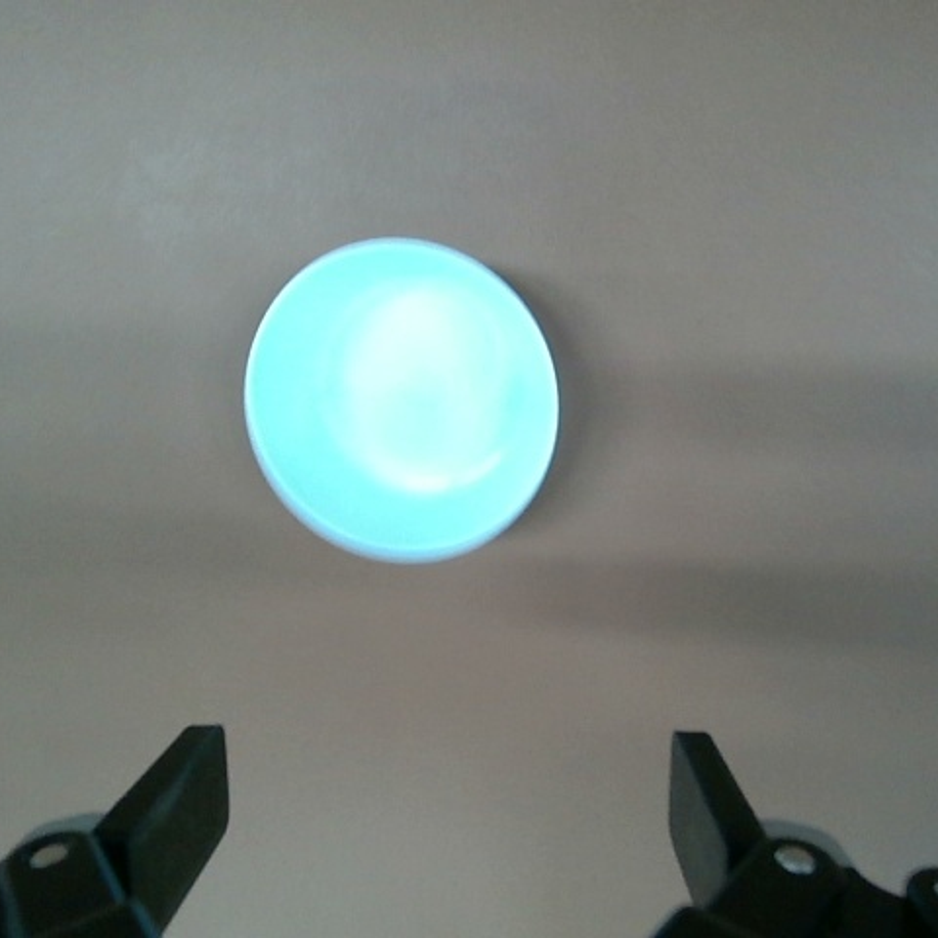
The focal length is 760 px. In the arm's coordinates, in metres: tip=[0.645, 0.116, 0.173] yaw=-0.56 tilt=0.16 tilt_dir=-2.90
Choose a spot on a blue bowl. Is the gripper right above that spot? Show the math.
Blue bowl: pixel (403, 380)
Spot straight below the gripper: (520, 516)
Gap right in the picture ≈ -0.049 m
Gap up in the picture ≈ 0.060 m
Picture right, in the arm's axes = (cos(yaw), sin(yaw)) = (cos(-0.56), sin(-0.56)) = (0.847, -0.531)
Picture up, in the arm's axes = (-sin(yaw), cos(yaw)) = (0.531, 0.847)
Move = gap right × picture right + gap up × picture up = -0.049 × (0.847, -0.531) + 0.060 × (0.531, 0.847) = (-0.010, 0.077) m
New position = tip + move = (0.645, 0.116) + (-0.010, 0.077) = (0.635, 0.193) m
Distance to move = √((-0.010)² + 0.077²) = 0.078 m
Lined up (within 0.02 m)? 0.078 ≥ 0.02, so no
